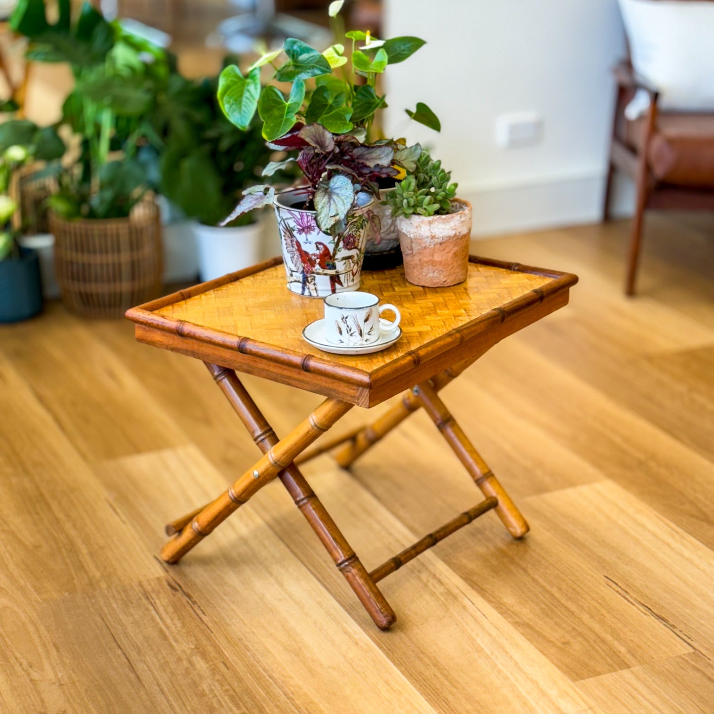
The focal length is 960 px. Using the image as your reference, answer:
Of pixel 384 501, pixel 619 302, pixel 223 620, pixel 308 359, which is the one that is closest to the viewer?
pixel 308 359

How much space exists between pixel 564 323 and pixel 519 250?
23.3 inches

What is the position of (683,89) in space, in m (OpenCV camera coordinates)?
(1.05, -0.86, 3.10)

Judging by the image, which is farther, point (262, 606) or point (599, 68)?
point (599, 68)

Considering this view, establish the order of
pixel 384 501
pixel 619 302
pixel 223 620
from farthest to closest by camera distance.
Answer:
pixel 619 302, pixel 384 501, pixel 223 620

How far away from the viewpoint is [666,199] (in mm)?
2969

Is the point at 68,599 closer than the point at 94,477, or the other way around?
the point at 68,599

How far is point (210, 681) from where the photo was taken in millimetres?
1559

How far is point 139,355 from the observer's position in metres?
2.71

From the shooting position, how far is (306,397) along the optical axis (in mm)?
2492

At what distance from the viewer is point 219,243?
2.96 metres

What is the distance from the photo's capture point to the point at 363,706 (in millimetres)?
1507

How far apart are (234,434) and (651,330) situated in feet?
4.34

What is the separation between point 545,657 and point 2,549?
1.06 m

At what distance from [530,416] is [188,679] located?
3.80 ft

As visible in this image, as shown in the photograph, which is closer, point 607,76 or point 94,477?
point 94,477

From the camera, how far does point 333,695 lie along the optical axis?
153 centimetres

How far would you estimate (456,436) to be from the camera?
1.94 metres

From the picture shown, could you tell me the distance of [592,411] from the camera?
242 cm

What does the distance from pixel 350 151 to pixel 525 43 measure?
2.06 meters

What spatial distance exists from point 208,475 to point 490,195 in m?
1.86

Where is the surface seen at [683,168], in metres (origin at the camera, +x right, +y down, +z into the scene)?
(0.97, -0.56, 2.87)

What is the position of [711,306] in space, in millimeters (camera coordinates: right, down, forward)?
(1116, -159, 3025)
